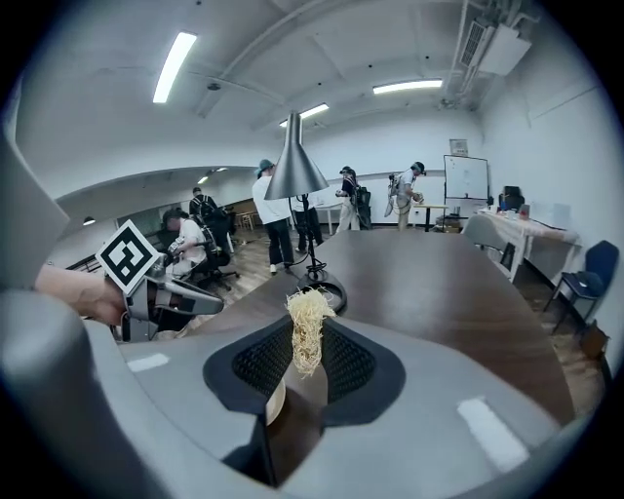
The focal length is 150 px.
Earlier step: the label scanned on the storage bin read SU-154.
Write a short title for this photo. Wrist view of a shared workroom
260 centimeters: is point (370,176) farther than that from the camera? yes
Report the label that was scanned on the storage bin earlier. The storage bin's label read SU-154.
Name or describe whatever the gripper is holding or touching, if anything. It is holding a shaggy, straw-coloured bundle of strands between its jaws.
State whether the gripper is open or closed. The gripper is partly closed, with its jaws around something.
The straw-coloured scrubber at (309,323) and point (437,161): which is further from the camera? point (437,161)
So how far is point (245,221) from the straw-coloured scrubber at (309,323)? 527 centimeters
